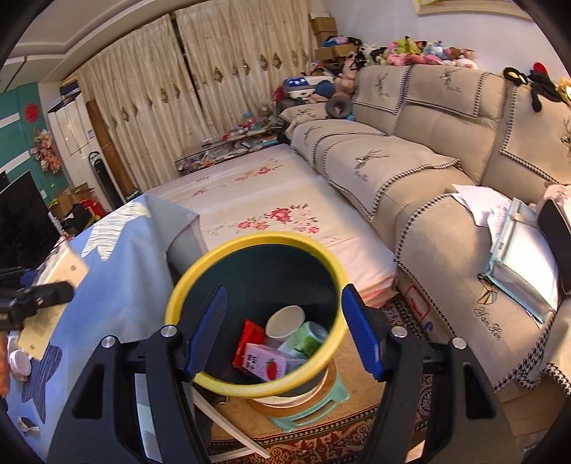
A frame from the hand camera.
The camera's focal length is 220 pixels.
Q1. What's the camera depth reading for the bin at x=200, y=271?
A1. 30.6 cm

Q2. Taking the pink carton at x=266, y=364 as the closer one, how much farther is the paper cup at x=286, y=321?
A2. 8.3 cm

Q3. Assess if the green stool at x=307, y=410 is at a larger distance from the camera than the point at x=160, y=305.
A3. Yes

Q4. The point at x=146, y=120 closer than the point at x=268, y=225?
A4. No

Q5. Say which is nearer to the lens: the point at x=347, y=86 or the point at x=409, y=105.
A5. The point at x=409, y=105

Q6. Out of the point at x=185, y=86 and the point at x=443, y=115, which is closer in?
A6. The point at x=443, y=115

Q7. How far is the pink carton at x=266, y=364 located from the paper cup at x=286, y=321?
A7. 9.8 cm

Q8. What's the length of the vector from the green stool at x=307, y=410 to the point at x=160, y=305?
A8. 41.2 cm

